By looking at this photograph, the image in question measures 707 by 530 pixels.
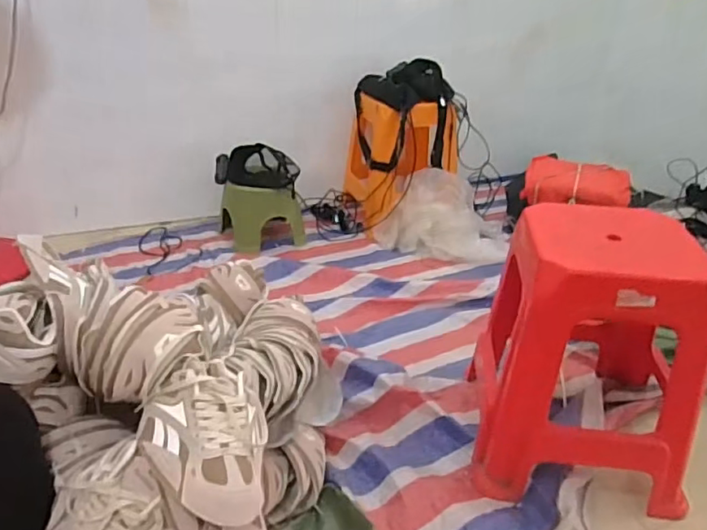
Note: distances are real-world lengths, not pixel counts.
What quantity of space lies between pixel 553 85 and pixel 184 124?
4.986 ft

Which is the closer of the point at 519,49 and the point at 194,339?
the point at 194,339

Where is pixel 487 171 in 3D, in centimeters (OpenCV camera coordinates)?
(49.4, -34.7, 210.4)

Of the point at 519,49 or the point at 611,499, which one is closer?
the point at 611,499

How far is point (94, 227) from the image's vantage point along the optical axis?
1.949 metres

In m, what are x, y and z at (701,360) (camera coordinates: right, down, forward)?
(0.563, 0.154, 0.921)

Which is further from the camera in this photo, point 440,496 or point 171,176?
point 171,176

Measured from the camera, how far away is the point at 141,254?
1830 mm

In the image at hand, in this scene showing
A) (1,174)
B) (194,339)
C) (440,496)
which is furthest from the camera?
(1,174)

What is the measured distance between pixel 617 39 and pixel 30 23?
2.002m

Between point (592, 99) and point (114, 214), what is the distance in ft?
6.210

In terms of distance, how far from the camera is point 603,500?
1058 mm

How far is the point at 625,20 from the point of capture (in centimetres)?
211.0

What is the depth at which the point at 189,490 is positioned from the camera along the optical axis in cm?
62.9

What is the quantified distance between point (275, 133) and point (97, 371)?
5.002 ft

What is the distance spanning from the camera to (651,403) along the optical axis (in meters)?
1.152

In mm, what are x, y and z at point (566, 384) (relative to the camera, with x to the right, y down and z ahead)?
(506, 284, 1356)

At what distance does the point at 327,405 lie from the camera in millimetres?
1101

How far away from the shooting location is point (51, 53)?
171.5 cm

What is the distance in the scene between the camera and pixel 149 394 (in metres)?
0.722

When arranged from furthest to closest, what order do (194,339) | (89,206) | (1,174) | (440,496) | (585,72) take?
(585,72) > (89,206) > (1,174) > (440,496) > (194,339)

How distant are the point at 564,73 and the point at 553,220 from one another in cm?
159.2

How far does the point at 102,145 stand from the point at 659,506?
6.100 feet
